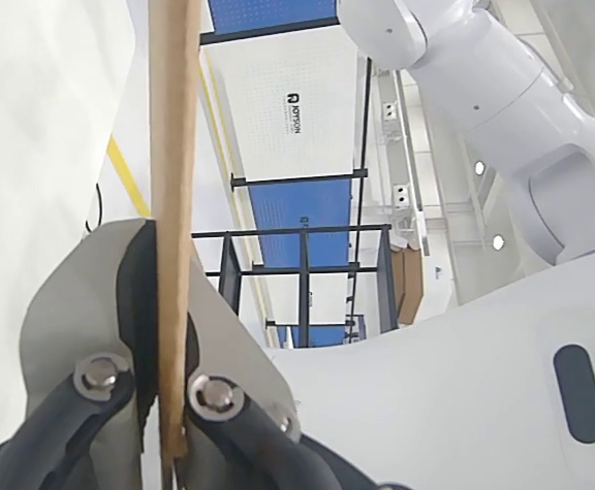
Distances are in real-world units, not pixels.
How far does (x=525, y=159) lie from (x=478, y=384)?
227 millimetres

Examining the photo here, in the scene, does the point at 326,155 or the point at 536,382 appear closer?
the point at 536,382

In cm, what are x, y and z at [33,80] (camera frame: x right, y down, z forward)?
(-21.4, -13.9, 37.5)

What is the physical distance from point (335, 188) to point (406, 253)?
6.136 feet

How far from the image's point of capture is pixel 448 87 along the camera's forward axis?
48.8 centimetres

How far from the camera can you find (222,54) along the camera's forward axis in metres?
3.45

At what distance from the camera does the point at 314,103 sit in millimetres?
3694

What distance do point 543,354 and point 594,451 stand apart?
0.07m

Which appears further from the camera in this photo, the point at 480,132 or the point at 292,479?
the point at 480,132

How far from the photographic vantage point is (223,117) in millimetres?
3775

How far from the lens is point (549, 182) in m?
0.54

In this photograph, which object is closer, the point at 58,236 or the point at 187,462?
the point at 187,462

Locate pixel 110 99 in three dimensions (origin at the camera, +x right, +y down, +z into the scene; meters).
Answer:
(-0.214, -0.172, 0.552)

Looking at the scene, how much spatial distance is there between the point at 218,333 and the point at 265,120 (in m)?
3.80

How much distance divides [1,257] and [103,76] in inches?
11.52

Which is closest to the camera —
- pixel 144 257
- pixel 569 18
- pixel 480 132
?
pixel 144 257

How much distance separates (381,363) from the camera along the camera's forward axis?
468 millimetres

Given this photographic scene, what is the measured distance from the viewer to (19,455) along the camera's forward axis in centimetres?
6.7

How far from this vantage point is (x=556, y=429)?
383 millimetres

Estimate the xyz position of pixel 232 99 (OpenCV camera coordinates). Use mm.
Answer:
(-465, -1071, 3678)

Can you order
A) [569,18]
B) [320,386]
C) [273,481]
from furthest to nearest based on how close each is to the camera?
[569,18] > [320,386] > [273,481]

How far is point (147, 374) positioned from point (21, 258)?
309 millimetres

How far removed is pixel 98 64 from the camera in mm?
516
